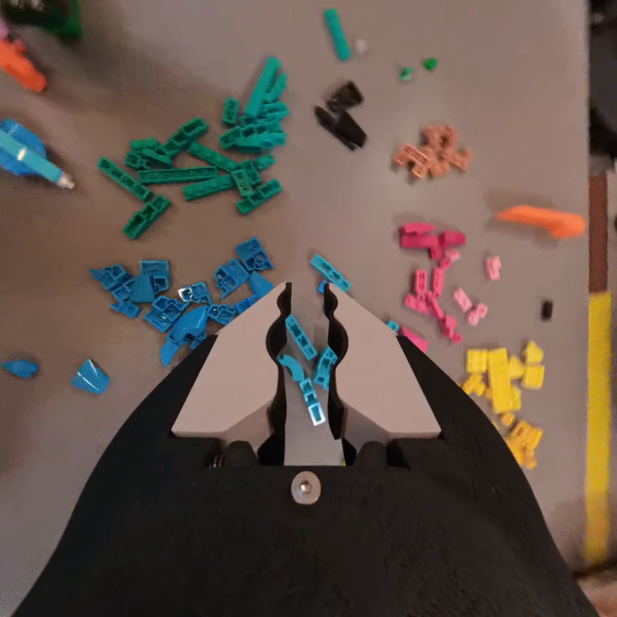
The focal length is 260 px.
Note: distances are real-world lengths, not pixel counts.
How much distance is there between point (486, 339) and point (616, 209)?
6.89 inches

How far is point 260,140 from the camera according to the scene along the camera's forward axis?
16.9 cm

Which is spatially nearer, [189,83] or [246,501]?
[246,501]

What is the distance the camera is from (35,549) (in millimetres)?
155

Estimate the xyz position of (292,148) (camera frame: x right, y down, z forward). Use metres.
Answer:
(-0.011, -0.111, 0.181)

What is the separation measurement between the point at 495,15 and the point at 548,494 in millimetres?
398

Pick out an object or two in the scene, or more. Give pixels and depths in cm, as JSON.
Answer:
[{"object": "blue partial build", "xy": [23, 153], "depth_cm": 14.0}, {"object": "orange separator", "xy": [544, 222], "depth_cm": 20.6}]

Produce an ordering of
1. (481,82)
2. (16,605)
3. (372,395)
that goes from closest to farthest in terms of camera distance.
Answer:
(372,395) → (16,605) → (481,82)

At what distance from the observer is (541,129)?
21.6 centimetres

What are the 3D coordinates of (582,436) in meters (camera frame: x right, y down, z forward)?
(0.241, 0.112, 0.227)

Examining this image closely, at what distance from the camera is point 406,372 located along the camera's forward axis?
80mm

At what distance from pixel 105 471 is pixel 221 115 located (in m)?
0.201

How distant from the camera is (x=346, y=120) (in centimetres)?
18.2

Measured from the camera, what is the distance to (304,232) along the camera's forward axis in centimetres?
18.2

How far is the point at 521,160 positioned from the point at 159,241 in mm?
286

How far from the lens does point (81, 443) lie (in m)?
0.159

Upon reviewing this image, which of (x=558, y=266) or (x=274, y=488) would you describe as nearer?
(x=274, y=488)

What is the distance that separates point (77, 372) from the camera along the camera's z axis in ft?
0.504
